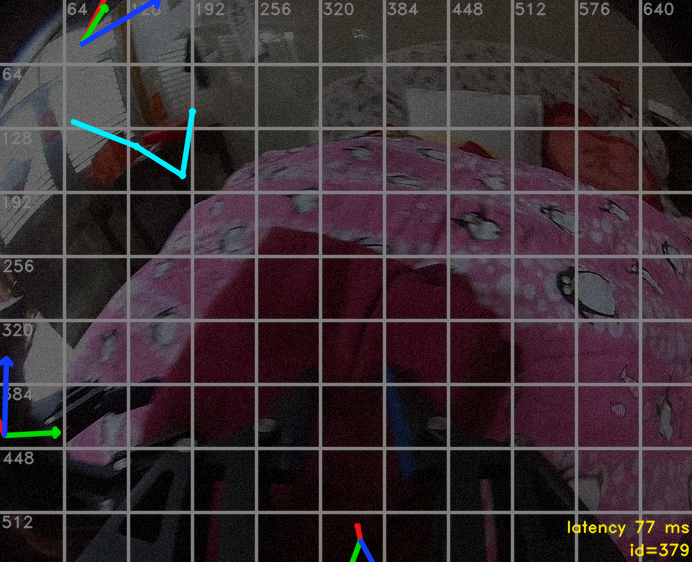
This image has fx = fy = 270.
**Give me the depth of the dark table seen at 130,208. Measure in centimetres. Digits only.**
102.2

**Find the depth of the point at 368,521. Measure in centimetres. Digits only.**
8.2

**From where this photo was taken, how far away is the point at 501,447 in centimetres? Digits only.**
6.5

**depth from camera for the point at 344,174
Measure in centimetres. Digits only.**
31.0

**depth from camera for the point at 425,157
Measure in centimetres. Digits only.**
35.1

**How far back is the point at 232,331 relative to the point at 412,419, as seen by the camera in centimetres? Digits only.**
7.2

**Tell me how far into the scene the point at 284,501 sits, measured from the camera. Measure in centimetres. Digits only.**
9.1

